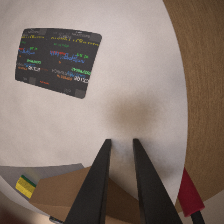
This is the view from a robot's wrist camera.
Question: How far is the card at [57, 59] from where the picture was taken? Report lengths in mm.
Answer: 78 mm

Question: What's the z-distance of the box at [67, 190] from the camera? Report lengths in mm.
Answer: 98 mm

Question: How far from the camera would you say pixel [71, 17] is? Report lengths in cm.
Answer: 6.5 cm

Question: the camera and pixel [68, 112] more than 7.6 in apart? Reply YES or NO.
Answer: NO

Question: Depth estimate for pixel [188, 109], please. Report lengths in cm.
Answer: 90.5 cm

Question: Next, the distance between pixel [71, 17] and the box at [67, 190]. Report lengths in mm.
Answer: 168 mm

